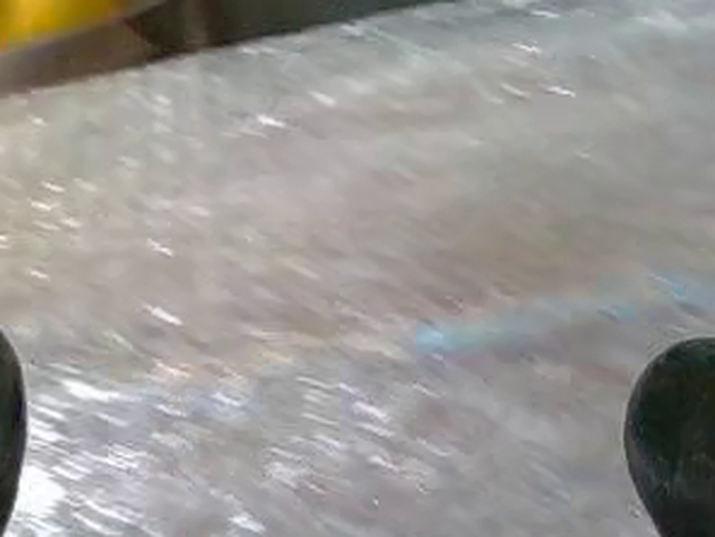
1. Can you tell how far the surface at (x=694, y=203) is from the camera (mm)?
224 mm.
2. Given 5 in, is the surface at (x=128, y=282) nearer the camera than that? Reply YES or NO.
NO
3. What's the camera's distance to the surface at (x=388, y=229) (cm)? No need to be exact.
About 23 cm.
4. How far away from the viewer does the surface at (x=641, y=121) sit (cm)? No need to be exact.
Maybe 26 cm.
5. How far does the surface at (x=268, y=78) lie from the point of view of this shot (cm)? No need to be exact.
I'd estimate 32 cm.
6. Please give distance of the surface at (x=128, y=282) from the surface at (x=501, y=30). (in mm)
About 160 mm apart.
